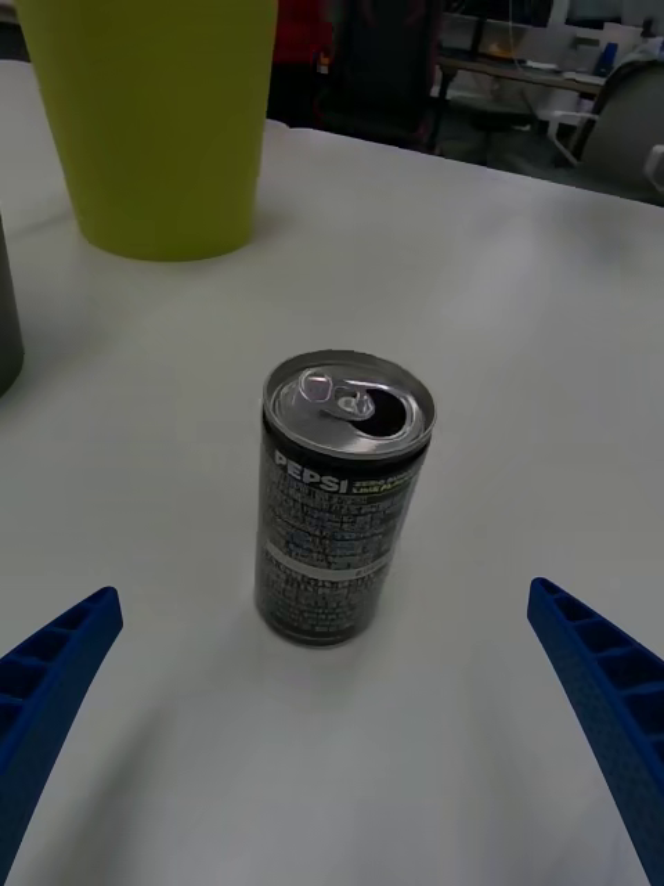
The can at [342, 460] is approximately 5 centimetres in width.
